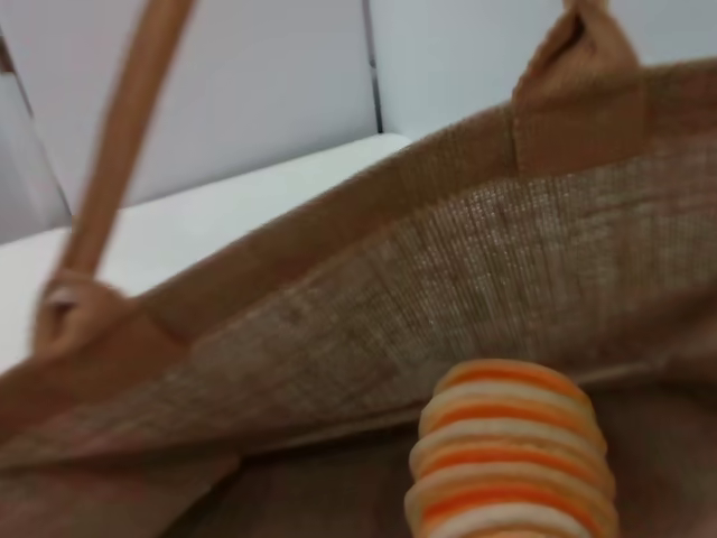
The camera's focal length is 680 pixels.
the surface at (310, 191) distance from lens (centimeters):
76.1
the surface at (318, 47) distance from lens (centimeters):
82.1
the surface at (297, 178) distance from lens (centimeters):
80.0
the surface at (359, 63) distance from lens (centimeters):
85.5
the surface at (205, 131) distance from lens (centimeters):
80.2
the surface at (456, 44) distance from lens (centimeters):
68.9
